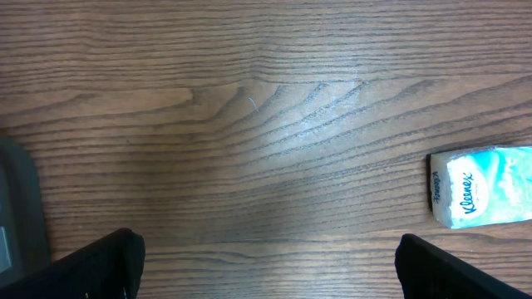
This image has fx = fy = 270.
Prompt: Which side of the fingers is the tissue pack at (x=481, y=187) on, and how far over?
Response: right by 5.9 in

Prompt: Given the gripper's current pointing direction, how far ahead of the fingertips is the tissue pack at (x=481, y=187)?
Response: 3.3 in

